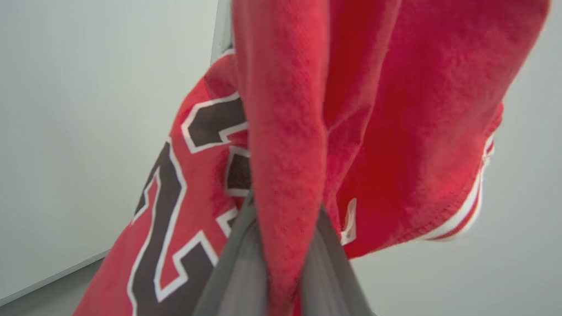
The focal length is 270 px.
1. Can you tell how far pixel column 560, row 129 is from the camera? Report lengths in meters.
0.395 meters
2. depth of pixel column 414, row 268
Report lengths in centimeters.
57.6 centimeters
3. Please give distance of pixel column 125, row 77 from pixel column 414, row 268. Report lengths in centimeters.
67.6 centimeters
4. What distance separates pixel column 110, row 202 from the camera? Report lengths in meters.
0.572 meters
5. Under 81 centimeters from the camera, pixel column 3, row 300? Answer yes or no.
yes
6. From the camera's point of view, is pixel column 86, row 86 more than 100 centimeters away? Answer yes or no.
no
